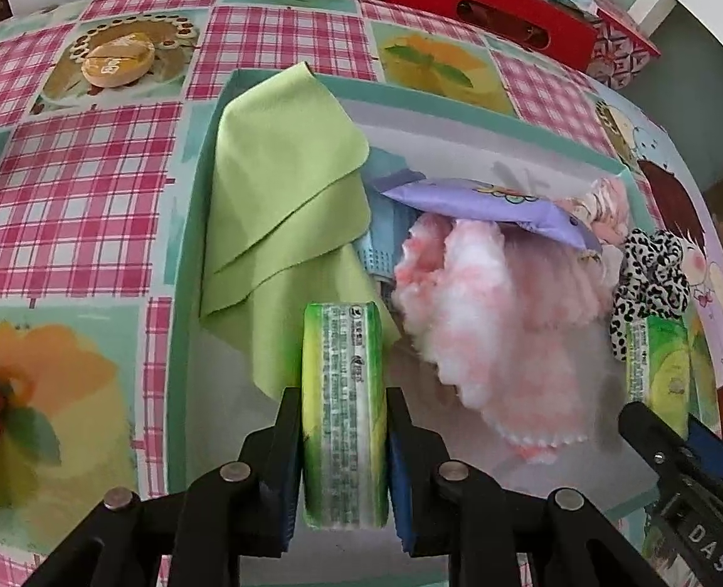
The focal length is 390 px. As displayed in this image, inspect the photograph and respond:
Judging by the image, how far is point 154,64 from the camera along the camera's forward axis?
0.195 metres

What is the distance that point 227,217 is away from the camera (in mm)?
145

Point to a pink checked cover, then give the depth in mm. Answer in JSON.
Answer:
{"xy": [53, 222], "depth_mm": 144}

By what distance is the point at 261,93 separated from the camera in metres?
0.138

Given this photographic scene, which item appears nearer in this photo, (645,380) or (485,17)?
(645,380)

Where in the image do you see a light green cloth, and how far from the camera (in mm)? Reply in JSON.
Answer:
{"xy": [282, 191], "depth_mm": 146}

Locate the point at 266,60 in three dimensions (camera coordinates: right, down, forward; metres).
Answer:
(-0.061, -0.156, 0.217)

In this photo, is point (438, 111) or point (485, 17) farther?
point (485, 17)

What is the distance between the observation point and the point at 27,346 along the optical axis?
0.121m

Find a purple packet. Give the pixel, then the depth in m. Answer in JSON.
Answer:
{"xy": [492, 203], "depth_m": 0.139}

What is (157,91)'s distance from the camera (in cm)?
18.7

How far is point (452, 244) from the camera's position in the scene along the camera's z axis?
146mm

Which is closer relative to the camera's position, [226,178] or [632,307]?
[226,178]

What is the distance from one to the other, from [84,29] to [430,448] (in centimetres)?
35.9

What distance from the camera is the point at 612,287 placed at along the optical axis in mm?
193

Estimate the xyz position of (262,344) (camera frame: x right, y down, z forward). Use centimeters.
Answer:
(-3.5, 1.8, 13.2)

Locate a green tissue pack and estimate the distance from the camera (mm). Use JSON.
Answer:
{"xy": [343, 410], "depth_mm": 95}

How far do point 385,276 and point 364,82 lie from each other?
0.366 feet

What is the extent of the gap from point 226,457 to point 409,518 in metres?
0.086

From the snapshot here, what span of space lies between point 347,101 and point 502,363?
159 millimetres

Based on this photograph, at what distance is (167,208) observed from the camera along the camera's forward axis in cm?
16.2
